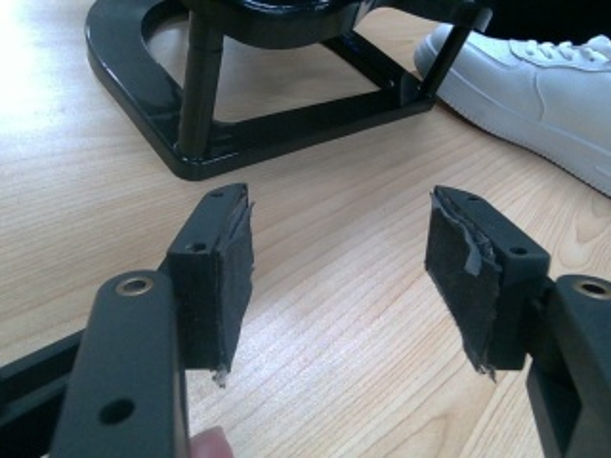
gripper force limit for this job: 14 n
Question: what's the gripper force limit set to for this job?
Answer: the gripper force limit is 14 n.

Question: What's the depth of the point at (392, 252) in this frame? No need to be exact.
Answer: 25 cm.

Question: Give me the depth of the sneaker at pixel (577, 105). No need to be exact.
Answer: 37 cm.

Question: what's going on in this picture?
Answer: an open black gripper with worn pads is over a light wood-look surface, with a glossy black frame and part of a shoe beyond it.

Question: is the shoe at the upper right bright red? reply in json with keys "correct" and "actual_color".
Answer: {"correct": false, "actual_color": "white"}

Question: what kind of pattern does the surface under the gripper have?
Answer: wood grain

